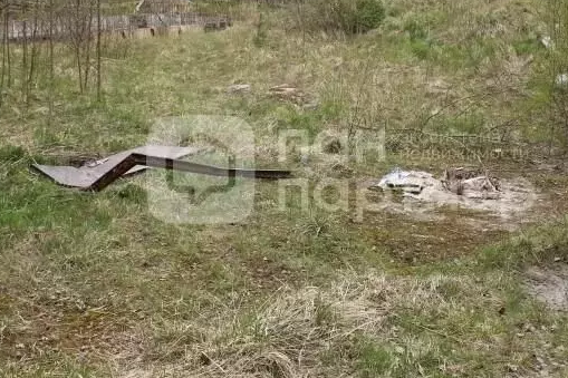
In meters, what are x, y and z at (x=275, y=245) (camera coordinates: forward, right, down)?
(6.50, -0.06, 0.42)

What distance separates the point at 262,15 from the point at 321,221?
13.1 metres

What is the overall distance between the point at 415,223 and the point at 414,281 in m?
1.51

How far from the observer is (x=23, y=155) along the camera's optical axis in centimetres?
854

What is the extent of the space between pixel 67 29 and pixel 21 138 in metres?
5.53

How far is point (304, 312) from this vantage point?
5000mm

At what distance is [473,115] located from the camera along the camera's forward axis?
10.7 m

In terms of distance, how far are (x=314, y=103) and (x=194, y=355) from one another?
24.3 feet

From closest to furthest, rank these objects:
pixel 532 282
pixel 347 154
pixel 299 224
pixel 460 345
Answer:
pixel 460 345, pixel 532 282, pixel 299 224, pixel 347 154

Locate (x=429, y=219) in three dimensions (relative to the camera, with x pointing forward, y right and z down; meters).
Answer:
(7.24, 1.22, 0.25)

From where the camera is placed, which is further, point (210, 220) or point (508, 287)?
point (210, 220)

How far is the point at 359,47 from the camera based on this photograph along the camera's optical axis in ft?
51.7

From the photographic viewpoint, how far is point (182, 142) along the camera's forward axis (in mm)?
9614

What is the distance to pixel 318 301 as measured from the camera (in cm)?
521

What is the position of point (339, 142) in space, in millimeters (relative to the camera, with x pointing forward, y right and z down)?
(9619, 621, -520)

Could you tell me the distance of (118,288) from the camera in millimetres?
5702

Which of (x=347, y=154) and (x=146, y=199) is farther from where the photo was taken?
(x=347, y=154)

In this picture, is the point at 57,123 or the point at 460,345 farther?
the point at 57,123

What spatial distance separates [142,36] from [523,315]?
1382 cm

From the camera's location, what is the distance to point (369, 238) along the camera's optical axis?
6723 millimetres

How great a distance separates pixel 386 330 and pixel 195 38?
13565 millimetres

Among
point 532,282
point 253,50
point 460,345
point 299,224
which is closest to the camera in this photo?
point 460,345

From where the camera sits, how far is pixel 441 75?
13.8 m
